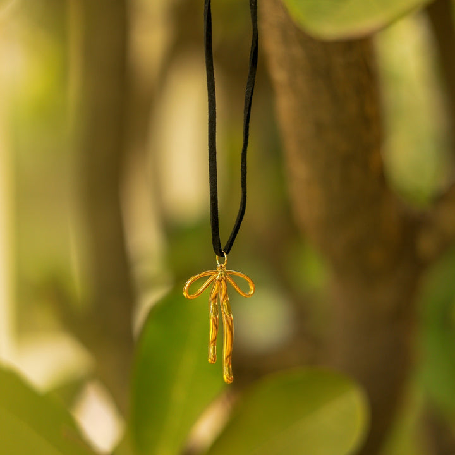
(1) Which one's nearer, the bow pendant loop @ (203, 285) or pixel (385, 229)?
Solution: The bow pendant loop @ (203, 285)
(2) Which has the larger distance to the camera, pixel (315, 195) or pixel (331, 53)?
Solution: Pixel (315, 195)
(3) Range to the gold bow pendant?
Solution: Around 32.5 centimeters
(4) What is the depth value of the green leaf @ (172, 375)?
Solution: Around 37.3 centimeters
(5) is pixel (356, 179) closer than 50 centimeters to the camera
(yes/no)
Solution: Yes
